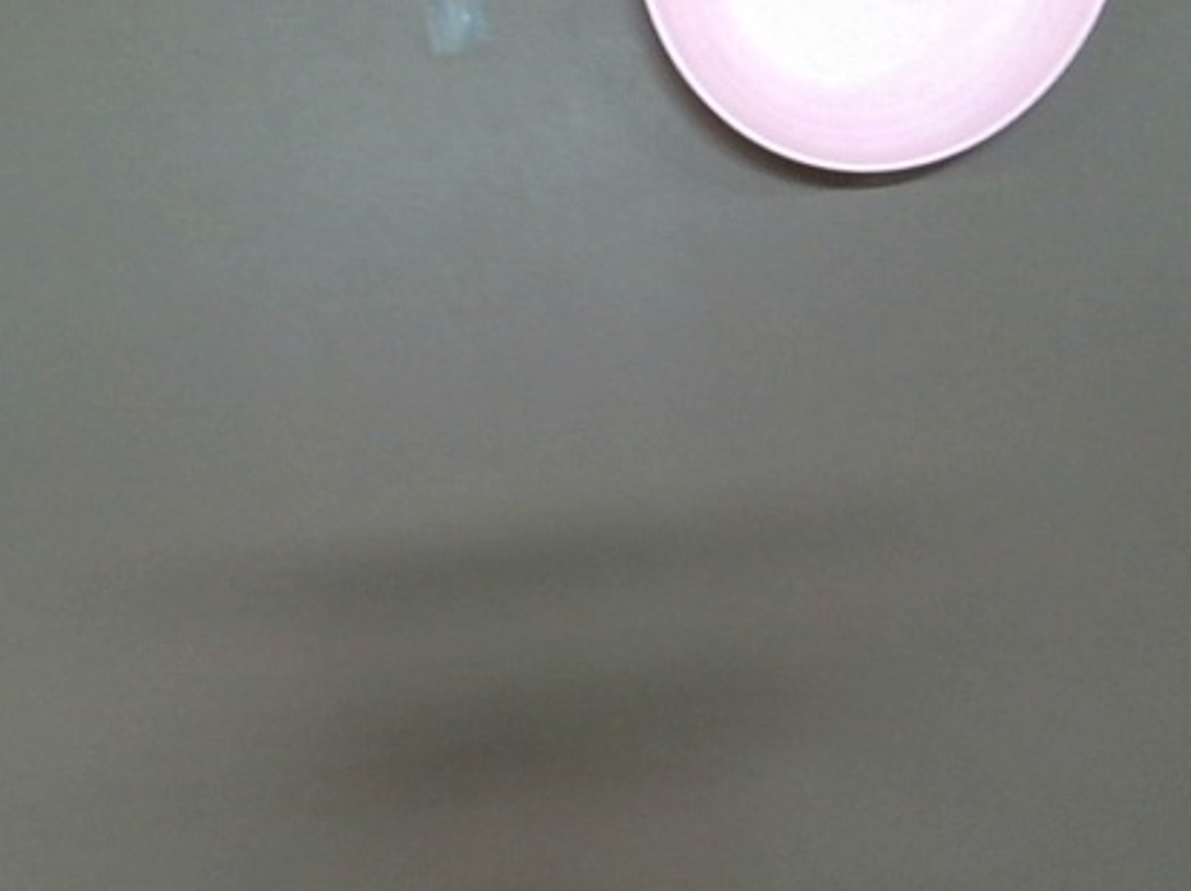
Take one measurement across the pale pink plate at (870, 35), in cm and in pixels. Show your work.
Physical span ≈ 17.5 cm
Edge pixels: (660, 35), (1085, 35)
Span in the image = 1085 - 660 = 425 px
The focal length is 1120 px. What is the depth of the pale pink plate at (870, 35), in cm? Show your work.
Depth = focal length · physical span / span in the image = 1120 · 17.5 / 425 = 46.1 cm
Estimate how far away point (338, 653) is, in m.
0.545
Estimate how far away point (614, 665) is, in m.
0.546
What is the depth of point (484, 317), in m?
0.503
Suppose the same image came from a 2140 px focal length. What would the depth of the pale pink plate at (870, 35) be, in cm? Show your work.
Depth = focal length · physical span / span in the image = 2140 · 17.5 / 425 = 88.1 cm
